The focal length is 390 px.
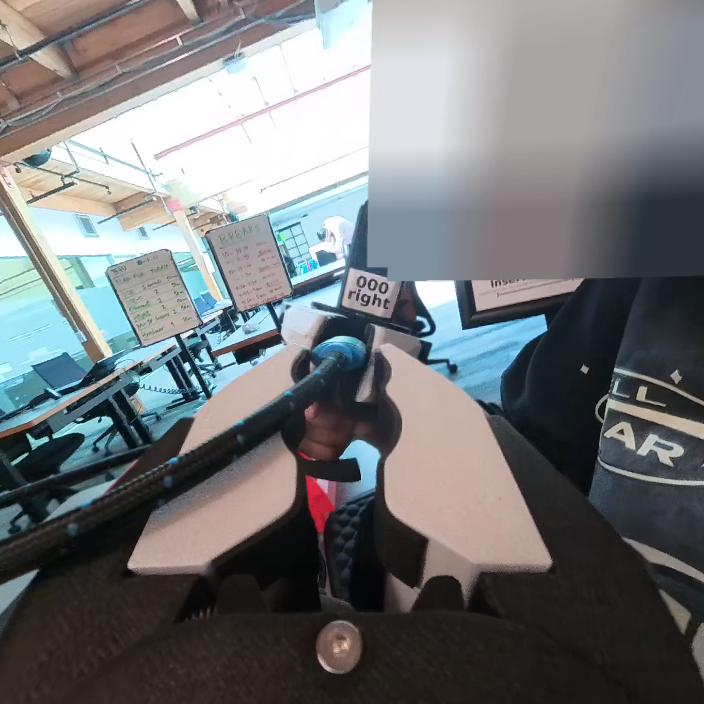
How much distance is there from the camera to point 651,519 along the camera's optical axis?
214mm

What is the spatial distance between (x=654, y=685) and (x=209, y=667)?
5.5cm

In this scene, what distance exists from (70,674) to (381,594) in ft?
1.003

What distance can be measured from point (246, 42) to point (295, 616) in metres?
4.705

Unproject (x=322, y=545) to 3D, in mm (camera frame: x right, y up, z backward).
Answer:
(-32, -206, -396)

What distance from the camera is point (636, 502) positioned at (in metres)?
0.227

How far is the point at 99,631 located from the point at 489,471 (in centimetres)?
7.0

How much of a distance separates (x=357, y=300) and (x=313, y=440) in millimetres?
113

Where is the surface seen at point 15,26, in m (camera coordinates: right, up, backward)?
(-2.543, 2.424, -3.077)

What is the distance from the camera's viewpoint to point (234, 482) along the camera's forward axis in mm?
75

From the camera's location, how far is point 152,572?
0.059 metres

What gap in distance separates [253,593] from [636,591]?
0.189ft

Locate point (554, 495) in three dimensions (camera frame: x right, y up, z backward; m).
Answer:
(0.038, -0.028, -0.073)

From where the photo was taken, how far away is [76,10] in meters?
3.409

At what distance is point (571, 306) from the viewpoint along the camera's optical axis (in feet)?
1.140

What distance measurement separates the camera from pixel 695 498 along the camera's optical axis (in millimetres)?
197

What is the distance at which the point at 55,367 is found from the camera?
3667 millimetres

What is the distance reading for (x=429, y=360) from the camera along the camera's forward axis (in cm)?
285.7
